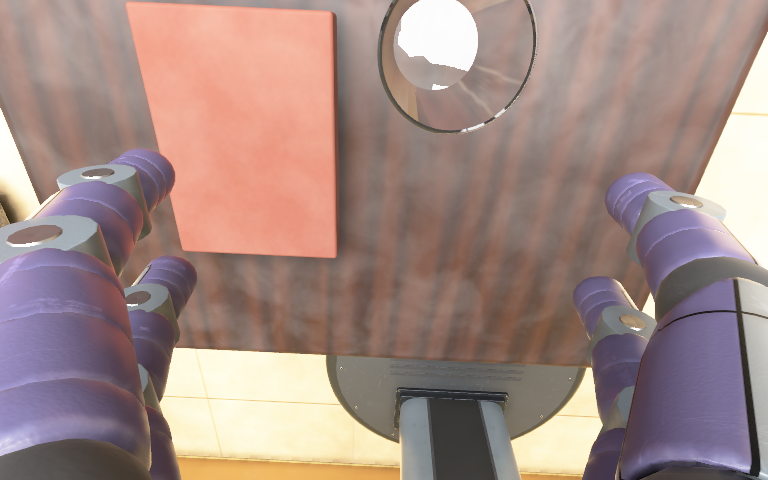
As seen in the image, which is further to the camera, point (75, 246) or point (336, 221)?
point (336, 221)

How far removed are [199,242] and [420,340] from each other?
0.23 m

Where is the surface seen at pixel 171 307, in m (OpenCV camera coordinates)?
(-0.075, 0.024, 0.138)

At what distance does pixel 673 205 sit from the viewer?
110 millimetres

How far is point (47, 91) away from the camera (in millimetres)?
290

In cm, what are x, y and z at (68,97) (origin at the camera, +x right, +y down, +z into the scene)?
(-23.5, -10.6, 29.2)

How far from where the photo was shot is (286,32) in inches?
9.79

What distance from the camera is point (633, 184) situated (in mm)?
132

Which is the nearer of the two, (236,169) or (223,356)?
(236,169)

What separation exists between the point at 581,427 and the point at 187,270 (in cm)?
155.9

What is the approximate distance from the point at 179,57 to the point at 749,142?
1.15 meters

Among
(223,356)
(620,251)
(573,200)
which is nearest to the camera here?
(573,200)

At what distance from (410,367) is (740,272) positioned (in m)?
0.85

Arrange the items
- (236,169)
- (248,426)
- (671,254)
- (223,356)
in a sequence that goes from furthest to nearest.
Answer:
(248,426) → (223,356) → (236,169) → (671,254)

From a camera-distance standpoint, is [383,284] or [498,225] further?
[383,284]

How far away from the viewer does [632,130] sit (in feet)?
0.96

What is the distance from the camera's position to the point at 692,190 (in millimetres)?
316

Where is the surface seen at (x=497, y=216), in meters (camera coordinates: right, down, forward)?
(0.095, -0.020, 0.330)

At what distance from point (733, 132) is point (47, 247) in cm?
118.8

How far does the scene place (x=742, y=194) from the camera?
37.16 inches

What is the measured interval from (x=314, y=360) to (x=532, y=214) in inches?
41.36

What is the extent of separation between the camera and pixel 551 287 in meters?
0.36

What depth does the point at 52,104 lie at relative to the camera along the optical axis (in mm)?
295
